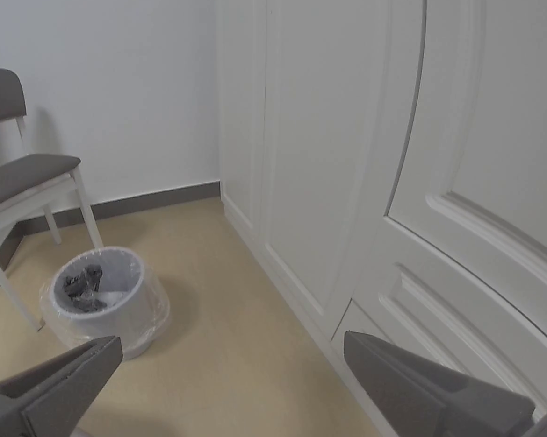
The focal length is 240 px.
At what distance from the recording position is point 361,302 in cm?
43.3

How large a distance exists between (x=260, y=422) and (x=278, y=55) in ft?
2.706

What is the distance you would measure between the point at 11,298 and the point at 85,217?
0.342 m

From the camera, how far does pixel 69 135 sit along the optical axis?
2.592ft

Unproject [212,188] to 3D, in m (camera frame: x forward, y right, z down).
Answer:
(1.286, -0.330, -0.165)

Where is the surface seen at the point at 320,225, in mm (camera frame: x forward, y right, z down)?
(515, 100, 15)

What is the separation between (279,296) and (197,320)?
27.5cm

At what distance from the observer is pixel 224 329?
0.645 m

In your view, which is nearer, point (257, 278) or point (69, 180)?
point (69, 180)

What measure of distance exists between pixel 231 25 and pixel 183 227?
32.77 inches

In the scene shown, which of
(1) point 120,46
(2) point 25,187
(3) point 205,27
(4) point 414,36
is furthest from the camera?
(3) point 205,27

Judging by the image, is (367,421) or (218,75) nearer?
(367,421)

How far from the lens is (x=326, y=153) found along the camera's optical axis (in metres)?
0.454

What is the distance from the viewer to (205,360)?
55.5 cm

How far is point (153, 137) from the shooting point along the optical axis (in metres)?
1.000

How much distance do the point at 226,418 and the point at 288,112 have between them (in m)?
0.701

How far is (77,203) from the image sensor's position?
93.9 cm

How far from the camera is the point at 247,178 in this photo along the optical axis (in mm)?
798

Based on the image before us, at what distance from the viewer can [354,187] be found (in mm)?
411

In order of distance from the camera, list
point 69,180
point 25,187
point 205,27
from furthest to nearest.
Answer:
1. point 205,27
2. point 69,180
3. point 25,187

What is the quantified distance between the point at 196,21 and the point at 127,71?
378 mm

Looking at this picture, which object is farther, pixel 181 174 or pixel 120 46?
pixel 181 174

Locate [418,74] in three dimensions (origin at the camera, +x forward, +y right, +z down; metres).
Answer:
(0.262, 0.190, -0.178)
